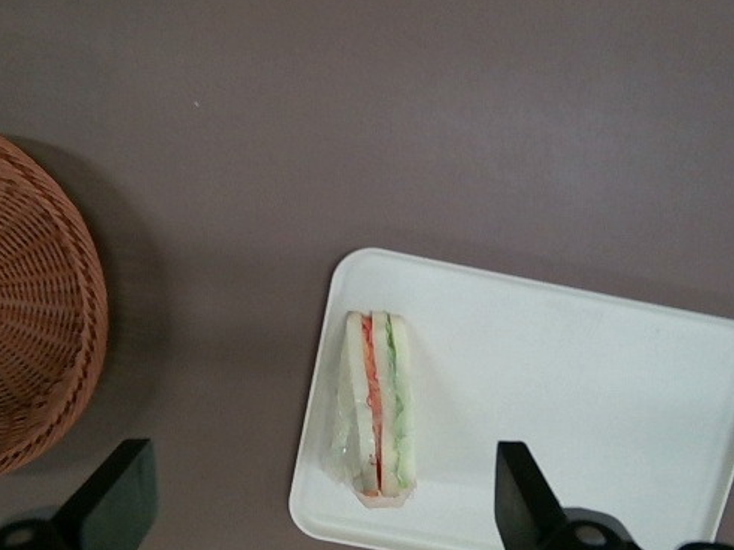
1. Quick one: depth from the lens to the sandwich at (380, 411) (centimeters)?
about 43.8cm
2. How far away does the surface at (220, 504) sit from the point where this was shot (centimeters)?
about 52.5cm
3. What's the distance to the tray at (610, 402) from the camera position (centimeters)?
about 50.2cm
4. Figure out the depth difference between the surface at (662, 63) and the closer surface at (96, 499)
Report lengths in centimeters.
about 34.0cm
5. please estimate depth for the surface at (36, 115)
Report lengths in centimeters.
about 47.1cm
